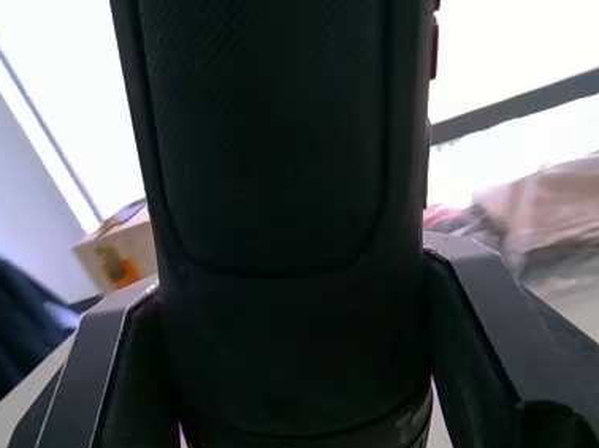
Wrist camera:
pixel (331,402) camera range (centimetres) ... 7.6
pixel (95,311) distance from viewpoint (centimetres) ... 8.0
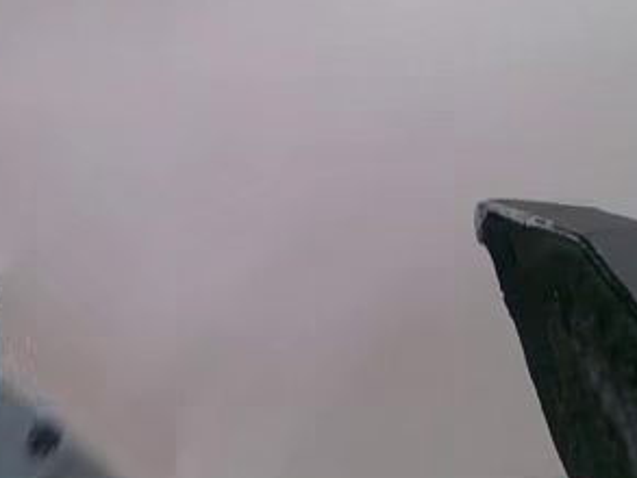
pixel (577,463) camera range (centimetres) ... 8.6
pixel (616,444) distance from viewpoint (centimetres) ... 7.7
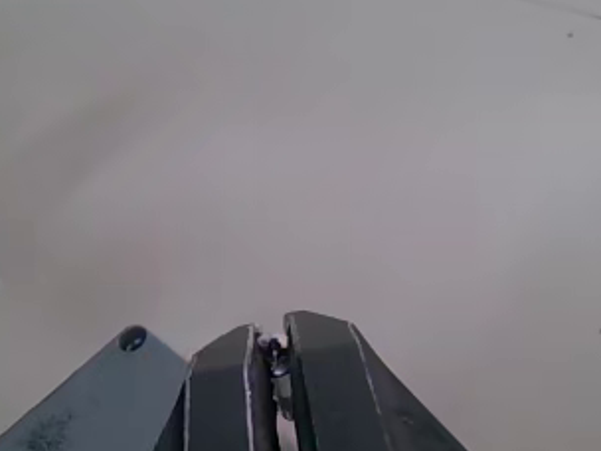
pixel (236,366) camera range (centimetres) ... 8.2
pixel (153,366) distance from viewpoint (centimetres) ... 18.0
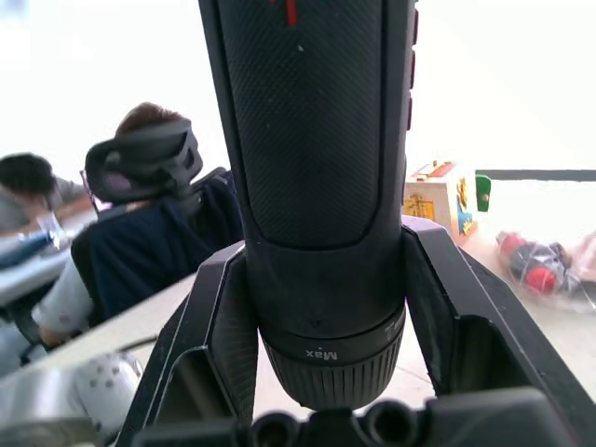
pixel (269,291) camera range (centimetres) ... 7.9
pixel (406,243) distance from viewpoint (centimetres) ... 8.0
